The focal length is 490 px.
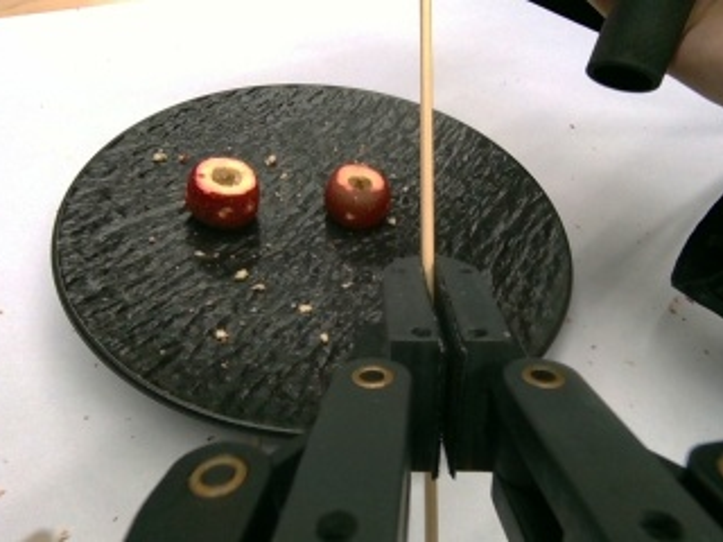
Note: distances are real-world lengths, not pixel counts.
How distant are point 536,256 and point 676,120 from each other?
0.783 feet

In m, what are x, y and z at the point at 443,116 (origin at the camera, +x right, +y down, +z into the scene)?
(0.046, -0.086, 0.272)

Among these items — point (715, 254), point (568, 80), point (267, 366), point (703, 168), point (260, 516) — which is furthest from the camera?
point (568, 80)

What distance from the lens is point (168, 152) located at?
23.1 cm

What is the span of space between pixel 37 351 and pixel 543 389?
0.576ft

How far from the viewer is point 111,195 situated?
0.668ft

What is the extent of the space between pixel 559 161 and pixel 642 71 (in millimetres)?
151

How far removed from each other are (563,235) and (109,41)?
12.48 inches

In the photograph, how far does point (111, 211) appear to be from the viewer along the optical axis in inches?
7.81

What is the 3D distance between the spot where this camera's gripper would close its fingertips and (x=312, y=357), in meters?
0.07

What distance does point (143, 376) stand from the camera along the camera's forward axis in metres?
0.15

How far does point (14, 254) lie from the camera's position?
20.2 centimetres

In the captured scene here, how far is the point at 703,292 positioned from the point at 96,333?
209 mm

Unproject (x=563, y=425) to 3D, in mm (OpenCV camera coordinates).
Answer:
(25, 19, 59)

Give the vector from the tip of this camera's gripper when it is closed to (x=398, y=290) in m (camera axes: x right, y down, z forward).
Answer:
(-0.006, -0.004, -0.018)

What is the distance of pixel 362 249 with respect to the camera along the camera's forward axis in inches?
8.39

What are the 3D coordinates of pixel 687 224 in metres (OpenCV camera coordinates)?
(0.183, -0.026, 0.268)

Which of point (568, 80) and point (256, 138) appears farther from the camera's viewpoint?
point (568, 80)

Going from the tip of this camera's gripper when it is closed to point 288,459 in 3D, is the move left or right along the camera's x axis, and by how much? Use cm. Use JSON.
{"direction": "left", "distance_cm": 2.3}

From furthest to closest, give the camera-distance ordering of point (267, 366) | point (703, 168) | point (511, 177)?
point (703, 168)
point (511, 177)
point (267, 366)

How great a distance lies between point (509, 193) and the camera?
0.24 metres

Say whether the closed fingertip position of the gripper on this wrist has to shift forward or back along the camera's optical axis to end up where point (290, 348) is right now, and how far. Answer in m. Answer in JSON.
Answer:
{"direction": "forward", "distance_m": 0.057}

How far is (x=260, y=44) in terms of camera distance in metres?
0.36

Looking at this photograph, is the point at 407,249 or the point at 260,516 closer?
the point at 260,516

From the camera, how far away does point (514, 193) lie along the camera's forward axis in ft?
0.78

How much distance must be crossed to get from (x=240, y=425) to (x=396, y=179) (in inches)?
5.94

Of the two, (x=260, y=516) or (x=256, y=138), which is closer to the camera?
(x=260, y=516)
